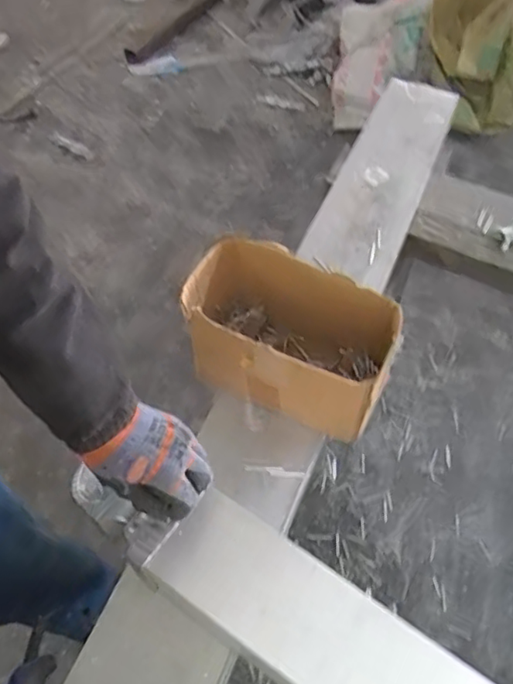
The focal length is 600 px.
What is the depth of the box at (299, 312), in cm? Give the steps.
Edge pixels: (182, 286), (387, 377)
Actual span ≈ 28.6 cm
Apparent span = √((387 − 182)² + (377 − 286)²) = 224 px
Distance = focal length × actual span / apparent span = 600 × 28.6 / 224 = 76.6 cm
